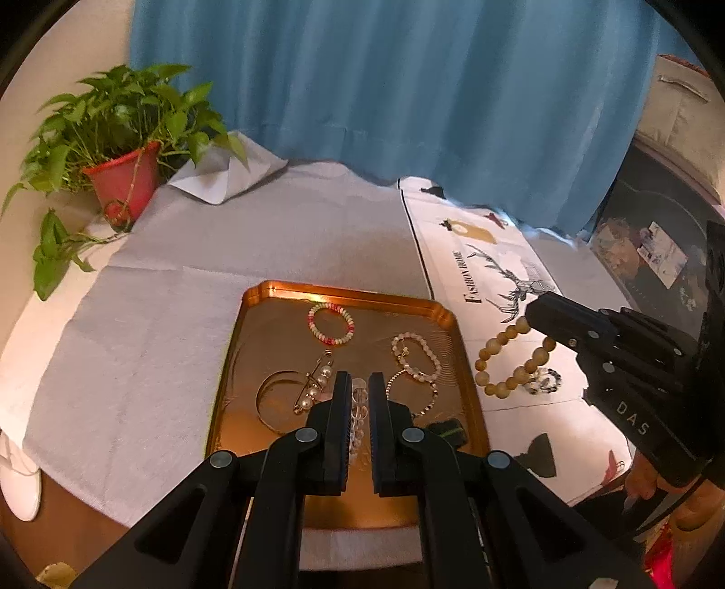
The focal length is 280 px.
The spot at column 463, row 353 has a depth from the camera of 11.7 inches.
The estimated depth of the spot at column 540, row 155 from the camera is 18.7 inches.
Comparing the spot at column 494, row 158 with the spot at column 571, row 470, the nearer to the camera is the spot at column 571, row 470.
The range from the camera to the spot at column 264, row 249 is 14.7 inches.
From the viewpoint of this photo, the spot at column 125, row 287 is 11.0 inches away.
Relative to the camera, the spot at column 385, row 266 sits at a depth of 15.5 inches.
